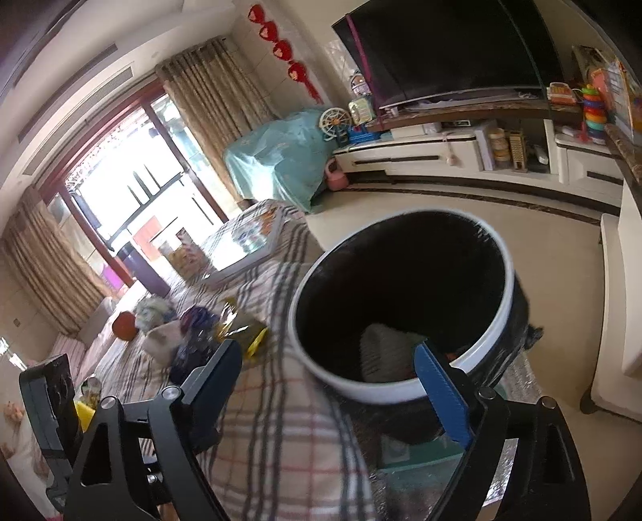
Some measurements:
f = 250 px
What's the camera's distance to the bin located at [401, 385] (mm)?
129 mm
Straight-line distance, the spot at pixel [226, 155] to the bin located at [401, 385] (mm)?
2566 mm
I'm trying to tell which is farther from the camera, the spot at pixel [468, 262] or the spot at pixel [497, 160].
the spot at pixel [497, 160]
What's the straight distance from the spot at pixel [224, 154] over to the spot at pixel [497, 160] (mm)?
2367 mm
